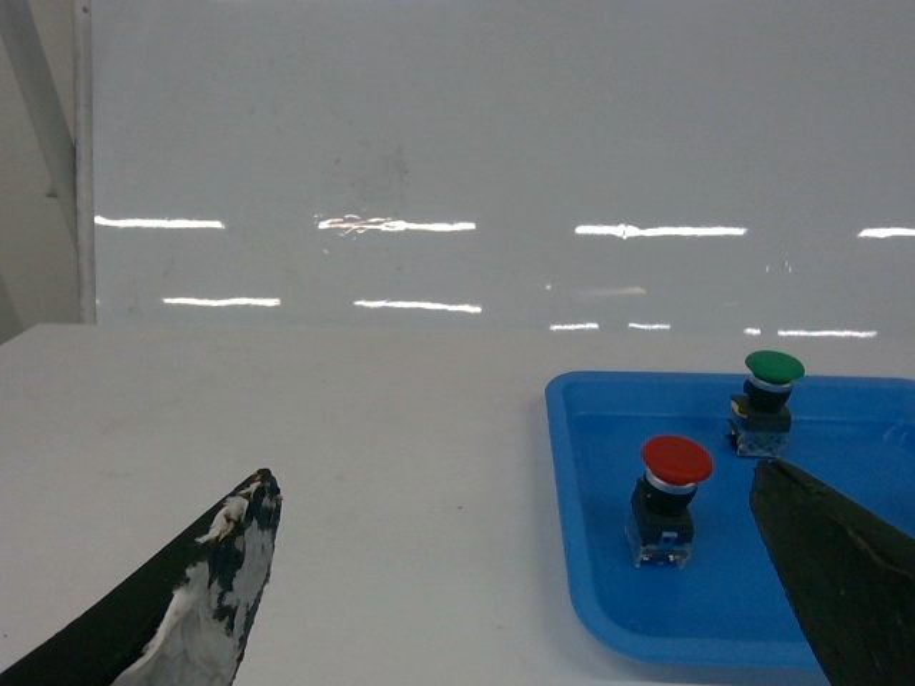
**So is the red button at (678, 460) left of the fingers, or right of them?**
right

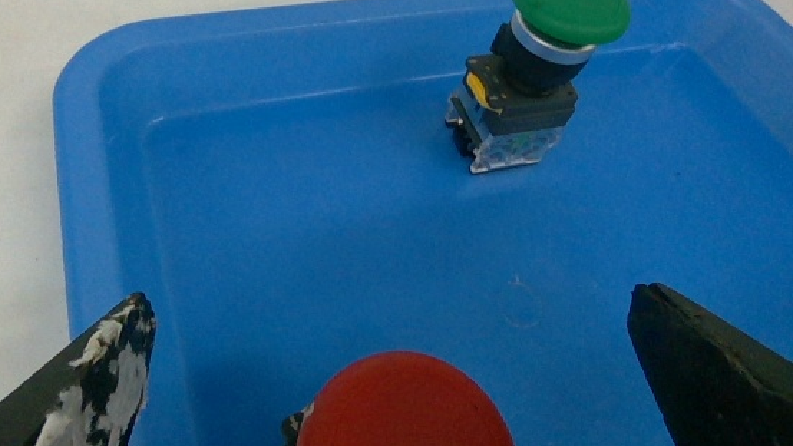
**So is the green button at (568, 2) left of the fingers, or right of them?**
right

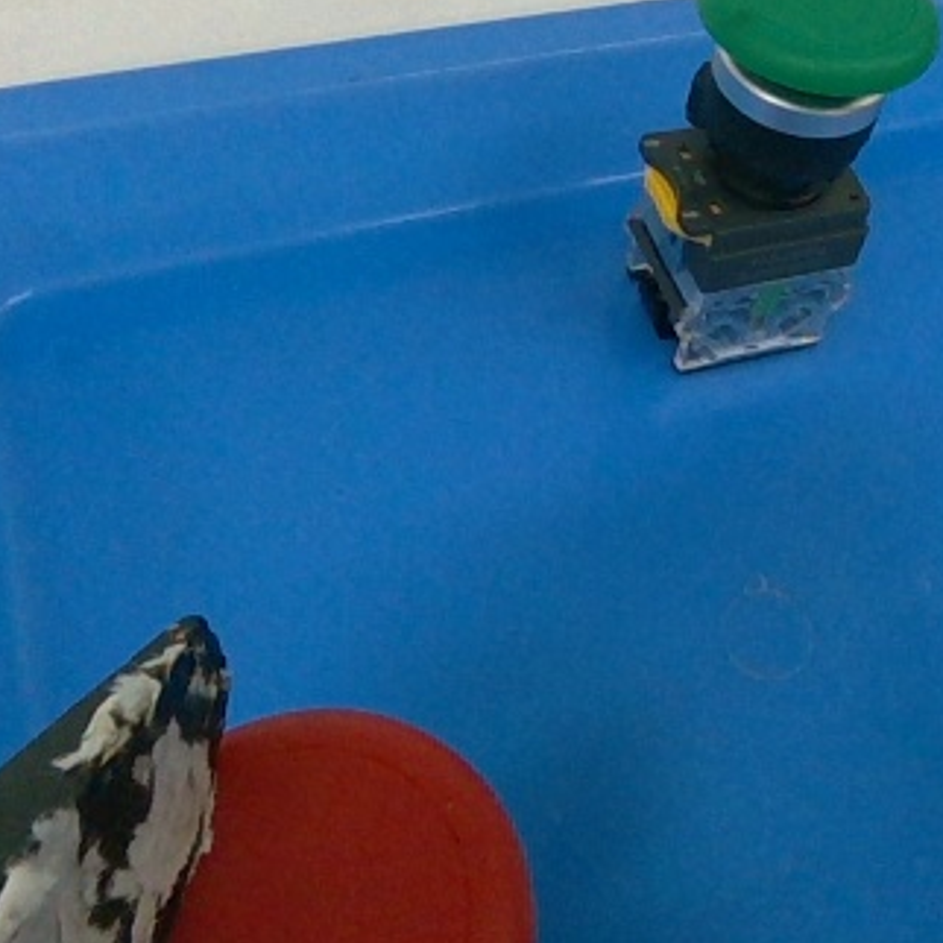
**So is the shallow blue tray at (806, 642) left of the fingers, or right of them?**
right

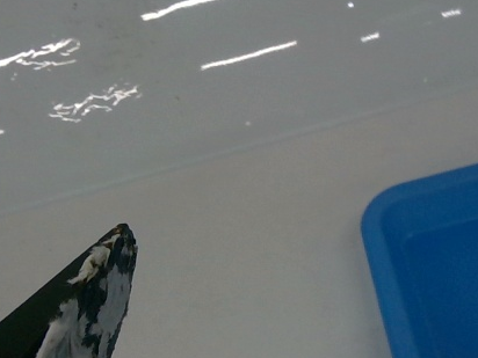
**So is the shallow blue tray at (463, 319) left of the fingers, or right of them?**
right

